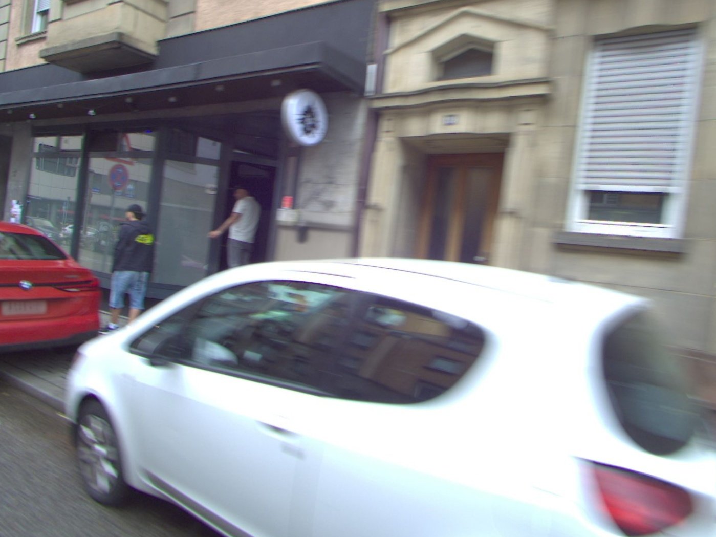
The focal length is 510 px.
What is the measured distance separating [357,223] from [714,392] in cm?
369

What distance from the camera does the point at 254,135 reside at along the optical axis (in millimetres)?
8064

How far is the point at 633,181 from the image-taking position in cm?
433

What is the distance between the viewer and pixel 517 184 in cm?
462

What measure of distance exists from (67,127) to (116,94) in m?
3.08

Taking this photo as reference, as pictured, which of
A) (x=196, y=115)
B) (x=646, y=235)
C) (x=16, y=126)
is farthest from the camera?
(x=16, y=126)

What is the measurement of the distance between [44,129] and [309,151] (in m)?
6.76

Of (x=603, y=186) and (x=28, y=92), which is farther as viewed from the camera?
(x=28, y=92)

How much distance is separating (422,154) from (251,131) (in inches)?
121

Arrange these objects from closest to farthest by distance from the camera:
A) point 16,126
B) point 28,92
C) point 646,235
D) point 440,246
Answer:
point 646,235, point 440,246, point 28,92, point 16,126

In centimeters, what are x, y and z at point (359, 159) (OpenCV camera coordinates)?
(3, -120, 580)

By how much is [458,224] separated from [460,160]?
73 centimetres

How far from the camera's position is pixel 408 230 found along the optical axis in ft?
19.5

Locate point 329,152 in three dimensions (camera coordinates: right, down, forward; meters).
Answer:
(-0.33, -1.31, 5.98)

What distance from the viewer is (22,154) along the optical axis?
10644mm

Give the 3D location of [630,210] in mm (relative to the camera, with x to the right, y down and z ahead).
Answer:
(2562, -524, 4604)

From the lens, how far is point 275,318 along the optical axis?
3245 millimetres

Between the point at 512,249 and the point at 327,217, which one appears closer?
the point at 512,249

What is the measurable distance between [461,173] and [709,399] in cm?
332

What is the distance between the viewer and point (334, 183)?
591 cm

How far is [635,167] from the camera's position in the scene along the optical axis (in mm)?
4336

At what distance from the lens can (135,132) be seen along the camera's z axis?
975cm

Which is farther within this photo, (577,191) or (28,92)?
(28,92)
